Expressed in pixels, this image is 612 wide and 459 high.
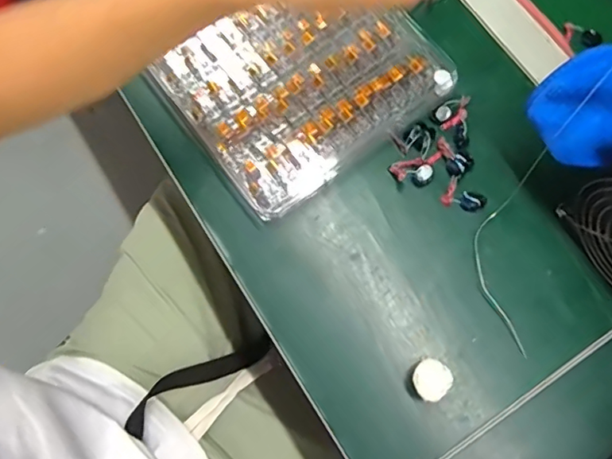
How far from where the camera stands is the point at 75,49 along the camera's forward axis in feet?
1.089

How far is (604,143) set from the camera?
31.9 centimetres

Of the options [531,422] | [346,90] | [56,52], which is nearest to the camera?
[56,52]

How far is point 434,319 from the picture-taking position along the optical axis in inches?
15.63

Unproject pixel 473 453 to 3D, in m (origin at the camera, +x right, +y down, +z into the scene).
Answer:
(0.118, 0.157, 0.372)

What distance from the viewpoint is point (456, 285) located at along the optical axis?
404 millimetres

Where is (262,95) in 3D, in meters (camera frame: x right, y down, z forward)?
(-0.035, -0.108, 0.427)

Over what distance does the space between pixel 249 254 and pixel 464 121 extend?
0.209 metres

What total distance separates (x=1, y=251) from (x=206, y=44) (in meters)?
0.990

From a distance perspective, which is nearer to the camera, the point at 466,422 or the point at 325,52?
the point at 466,422

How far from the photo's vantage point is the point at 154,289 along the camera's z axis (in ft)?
2.107

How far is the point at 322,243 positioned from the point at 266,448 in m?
0.283

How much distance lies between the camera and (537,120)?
361 mm

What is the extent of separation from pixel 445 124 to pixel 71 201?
105.8 cm

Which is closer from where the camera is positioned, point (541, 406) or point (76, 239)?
point (541, 406)

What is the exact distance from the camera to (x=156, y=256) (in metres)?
0.654

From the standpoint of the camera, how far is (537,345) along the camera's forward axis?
38.6 centimetres

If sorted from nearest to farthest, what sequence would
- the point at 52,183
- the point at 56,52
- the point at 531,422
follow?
the point at 56,52
the point at 531,422
the point at 52,183

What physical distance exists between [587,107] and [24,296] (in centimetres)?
122.4

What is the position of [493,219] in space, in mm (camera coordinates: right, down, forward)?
(147, -8, 412)

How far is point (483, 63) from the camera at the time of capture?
458 millimetres

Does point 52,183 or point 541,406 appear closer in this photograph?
point 541,406

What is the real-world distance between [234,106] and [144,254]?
29.5 cm
